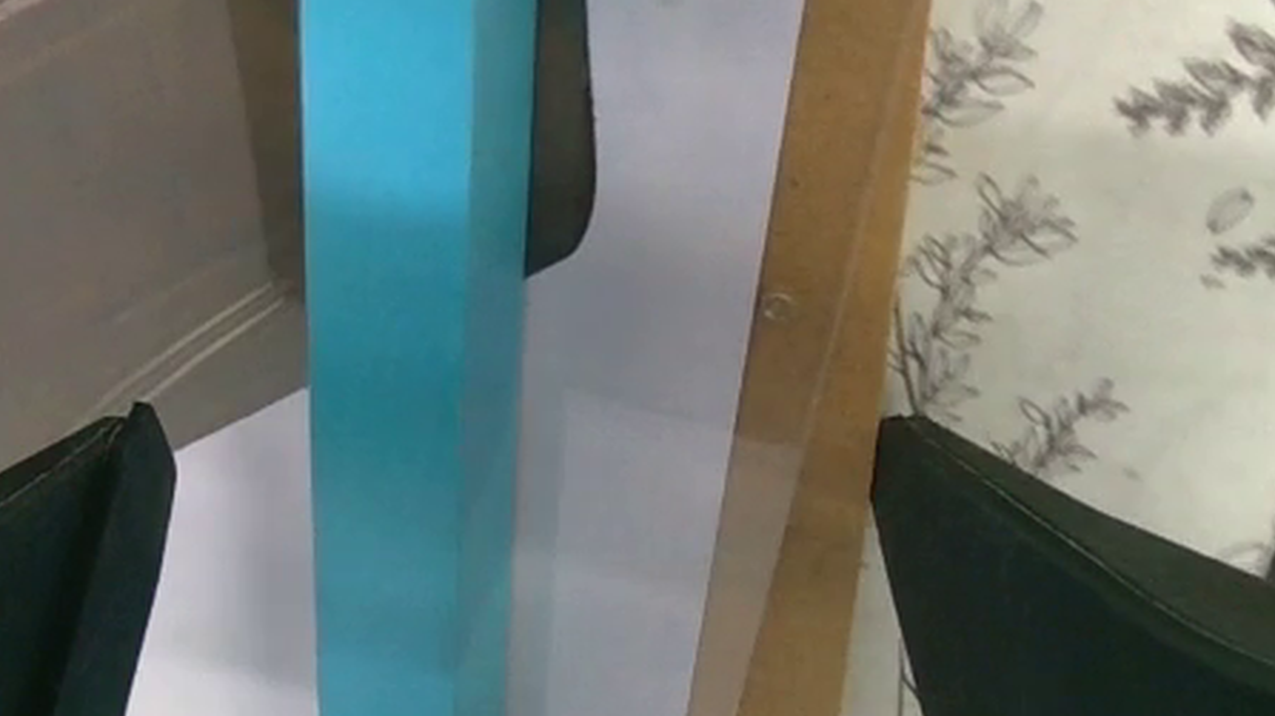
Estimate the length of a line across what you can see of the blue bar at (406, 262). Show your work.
Physical size ≈ 2.6 cm
Endpoints: (309, 262), (520, 262)
Size in pixels = 520 - 309 = 211 px
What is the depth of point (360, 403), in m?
0.142
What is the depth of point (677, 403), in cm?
15.9
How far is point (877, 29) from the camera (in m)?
0.135
